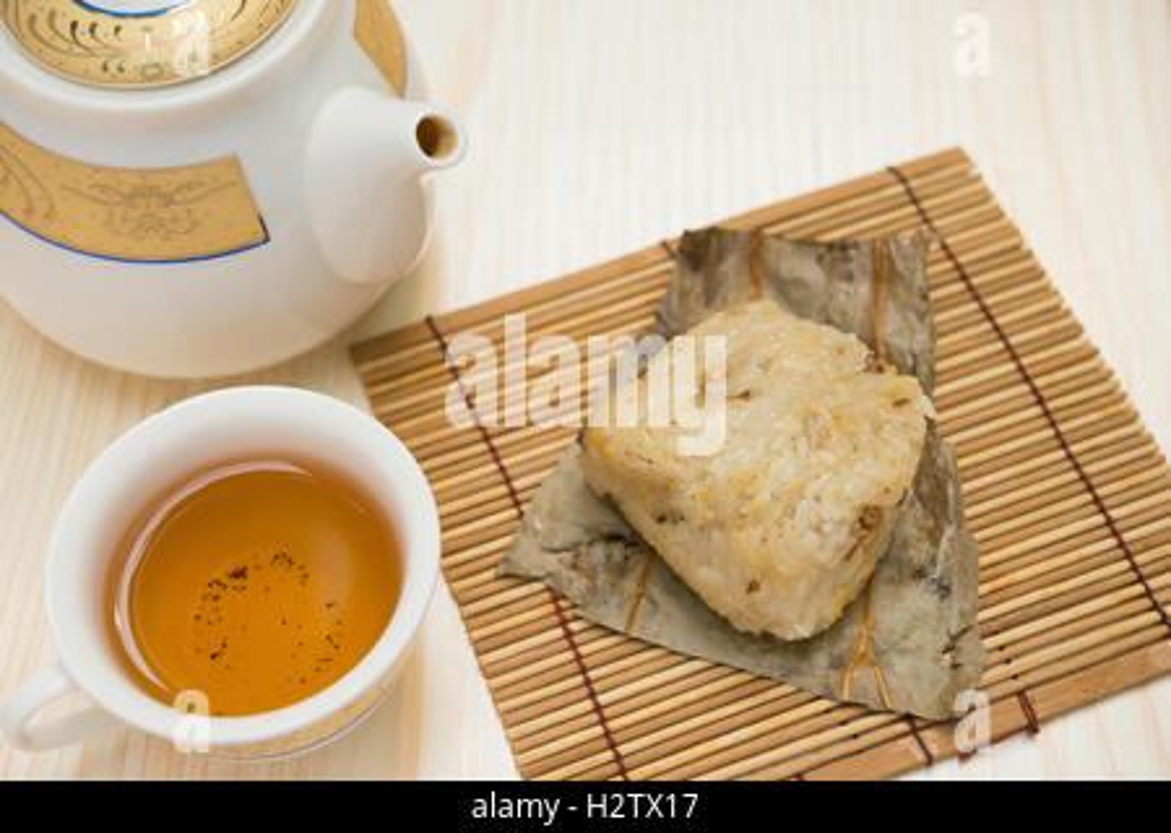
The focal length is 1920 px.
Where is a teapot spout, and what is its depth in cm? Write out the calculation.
Pixel: (376, 180)
Edges: (357, 282), (391, 97)
Span in the image = √((391 − 357)² + (282 − 97)²) = 188 px
Physical span ≈ 4.3 cm
Depth = focal length × physical span ÷ span in the image = 1920 × 4.3 ÷ 188 = 43.9 cm
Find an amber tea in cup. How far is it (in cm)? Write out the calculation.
Pixel: (253, 587)
Edges: (115, 636), (394, 534)
Span in the image = √((394 − 115)² + (636 − 534)²) = 297 px
Physical span ≈ 6.8 cm
Depth = focal length × physical span ÷ span in the image = 1920 × 6.8 ÷ 297 = 44.0 cm
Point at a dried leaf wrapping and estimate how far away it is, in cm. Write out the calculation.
Pixel: (925, 542)
Edges: (784, 240), (805, 688)
Span in the image = √((805 − 784)² + (688 − 240)²) = 448 px
Physical span ≈ 11.0 cm
Depth = focal length × physical span ÷ span in the image = 1920 × 11.0 ÷ 448 = 47.1 cm
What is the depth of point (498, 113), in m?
0.56
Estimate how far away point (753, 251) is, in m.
0.51
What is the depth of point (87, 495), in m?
0.42
